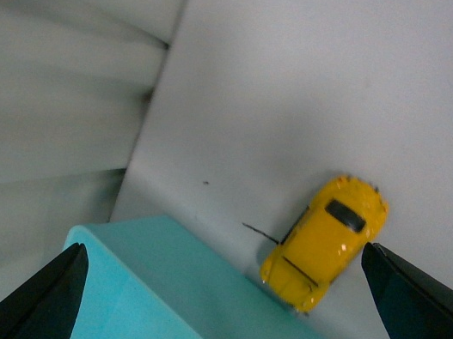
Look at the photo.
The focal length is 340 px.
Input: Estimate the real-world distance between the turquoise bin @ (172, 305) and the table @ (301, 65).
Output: Roughly 19.5 cm.
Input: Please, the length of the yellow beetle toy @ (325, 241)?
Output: Roughly 10.3 cm.
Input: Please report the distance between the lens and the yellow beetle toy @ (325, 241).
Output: Roughly 21.7 cm.
